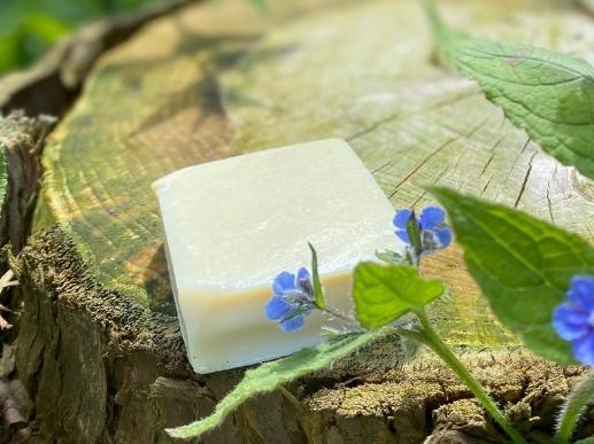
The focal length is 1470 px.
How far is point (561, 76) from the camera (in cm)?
35.5
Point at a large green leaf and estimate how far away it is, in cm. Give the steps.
Position in the image: (275, 378)
Opposite edges: (169, 433), (376, 332)
Span in the image = √((376 - 169)² + (433 - 332)²) = 230 px
True span ≈ 5.2 cm
Distance from the camera = focal length × true span / span in the image = 1470 × 5.2 / 230 = 33.2 cm
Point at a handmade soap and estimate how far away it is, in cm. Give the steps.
Position in the image: (264, 242)
Opposite edges: (179, 320), (359, 160)
Span in the image = √((359 - 179)² + (320 - 160)²) = 241 px
True span ≈ 6.1 cm
Distance from the camera = focal length × true span / span in the image = 1470 × 6.1 / 241 = 37.2 cm
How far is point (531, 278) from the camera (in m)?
0.323
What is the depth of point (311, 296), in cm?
34.4
